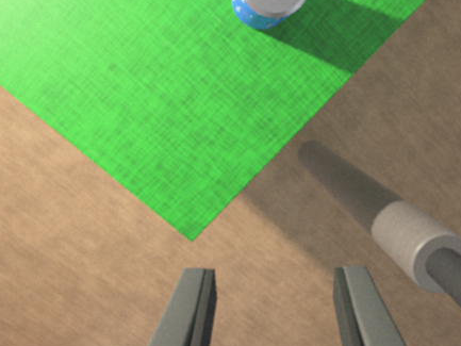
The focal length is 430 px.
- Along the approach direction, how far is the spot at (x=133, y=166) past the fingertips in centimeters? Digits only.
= 37
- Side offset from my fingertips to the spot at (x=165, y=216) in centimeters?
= left by 13
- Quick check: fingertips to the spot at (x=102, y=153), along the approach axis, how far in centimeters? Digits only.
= 37
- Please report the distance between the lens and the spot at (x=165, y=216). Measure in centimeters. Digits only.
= 54
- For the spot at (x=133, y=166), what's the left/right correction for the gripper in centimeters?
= left by 17
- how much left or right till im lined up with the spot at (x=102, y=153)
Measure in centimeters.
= left by 20
